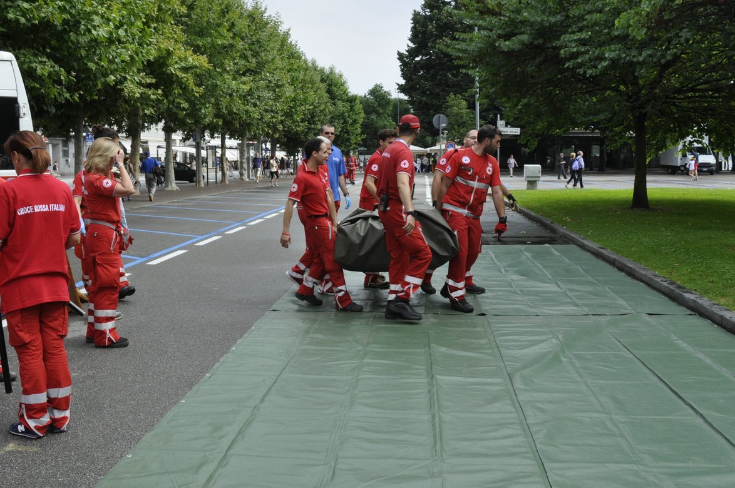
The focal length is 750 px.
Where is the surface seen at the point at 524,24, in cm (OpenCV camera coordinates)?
(357, -500, 1718)

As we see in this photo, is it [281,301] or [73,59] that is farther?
[73,59]

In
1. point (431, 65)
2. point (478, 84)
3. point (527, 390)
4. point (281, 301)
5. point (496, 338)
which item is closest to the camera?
point (527, 390)

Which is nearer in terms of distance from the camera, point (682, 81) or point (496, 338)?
point (496, 338)

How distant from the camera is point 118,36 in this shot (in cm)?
1763

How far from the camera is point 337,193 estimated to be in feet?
36.2

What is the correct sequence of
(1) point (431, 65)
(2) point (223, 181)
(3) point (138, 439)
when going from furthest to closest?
1. (1) point (431, 65)
2. (2) point (223, 181)
3. (3) point (138, 439)

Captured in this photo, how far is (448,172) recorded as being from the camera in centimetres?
783

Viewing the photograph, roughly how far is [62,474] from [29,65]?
1375cm

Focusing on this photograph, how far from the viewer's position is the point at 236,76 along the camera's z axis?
39766 mm

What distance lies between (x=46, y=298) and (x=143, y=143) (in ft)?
201

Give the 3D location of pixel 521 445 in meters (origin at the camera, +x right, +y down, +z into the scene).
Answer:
(0.83, 1.09, 4.14)

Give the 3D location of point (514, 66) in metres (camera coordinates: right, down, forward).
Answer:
(3.48, -4.21, 17.84)

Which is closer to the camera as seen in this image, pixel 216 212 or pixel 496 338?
pixel 496 338

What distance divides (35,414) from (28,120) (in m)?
6.55

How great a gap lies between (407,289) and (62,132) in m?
22.0

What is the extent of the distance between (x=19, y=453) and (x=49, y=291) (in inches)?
35.3

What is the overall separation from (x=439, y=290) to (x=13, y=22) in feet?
36.3

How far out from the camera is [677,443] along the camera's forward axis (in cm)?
416

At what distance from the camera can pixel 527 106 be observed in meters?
19.5

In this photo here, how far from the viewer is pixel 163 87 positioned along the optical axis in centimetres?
2556

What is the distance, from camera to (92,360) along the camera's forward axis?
5965 millimetres

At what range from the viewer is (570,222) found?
16925 millimetres
